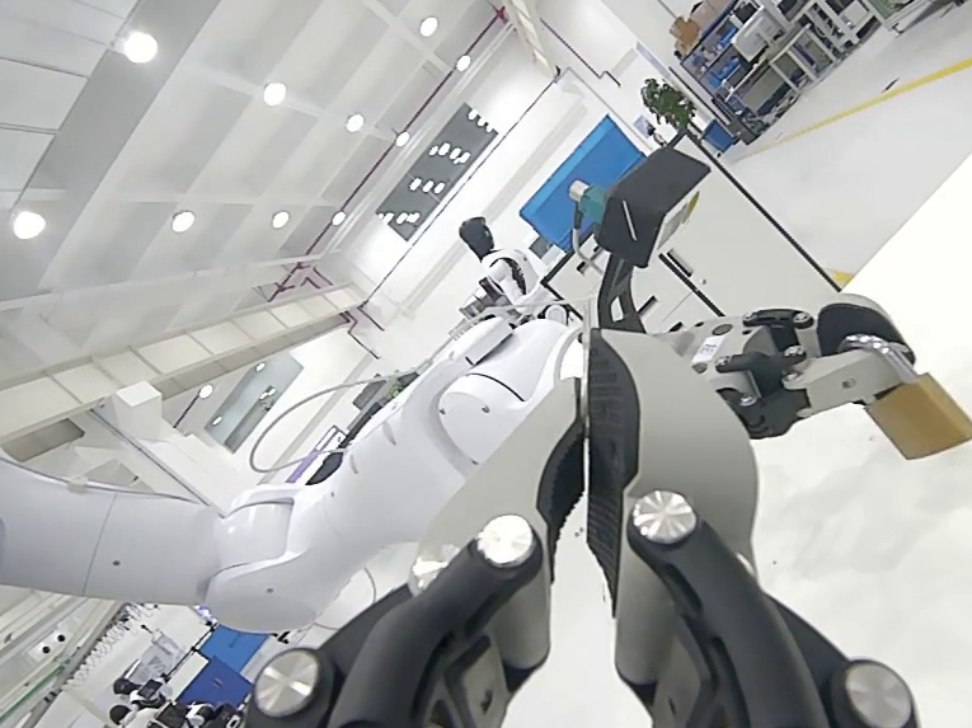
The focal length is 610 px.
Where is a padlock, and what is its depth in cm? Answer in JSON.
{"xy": [923, 418], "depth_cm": 28.8}
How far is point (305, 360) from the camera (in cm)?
590.0
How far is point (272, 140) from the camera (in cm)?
500.9
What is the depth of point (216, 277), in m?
5.503
